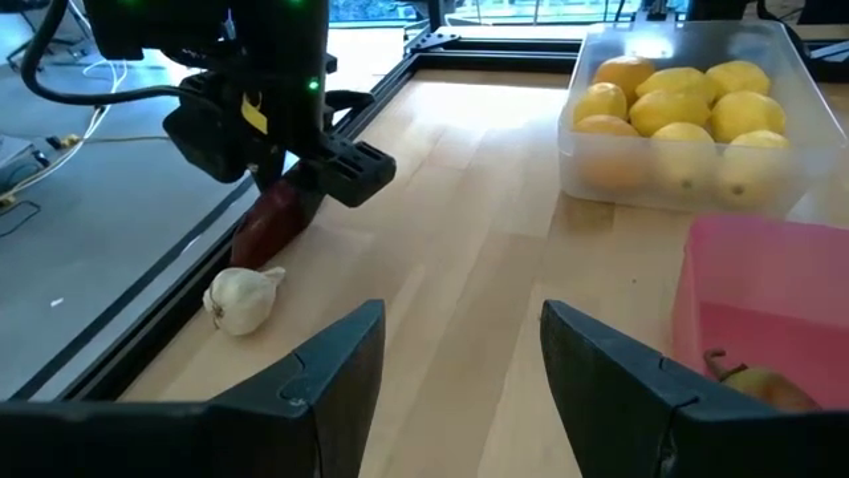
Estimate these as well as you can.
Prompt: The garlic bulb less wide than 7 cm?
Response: yes

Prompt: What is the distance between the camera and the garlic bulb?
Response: Roughly 29.4 cm from the viewpoint.

